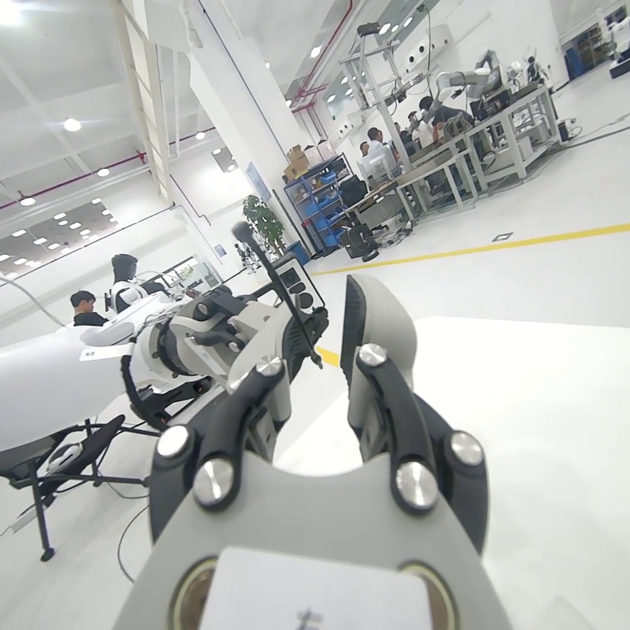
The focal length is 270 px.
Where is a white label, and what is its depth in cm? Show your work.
Pixel: (259, 589)
Endpoints: (210, 588), (425, 588)
Size in the image = 425 - 210 = 215 px
Physical size ≈ 3.4 cm
Depth = focal length · physical size / size in the image = 270 · 3.4 / 215 = 4.3 cm
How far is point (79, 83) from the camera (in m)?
4.184
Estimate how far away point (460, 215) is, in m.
3.236
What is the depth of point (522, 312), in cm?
137.4
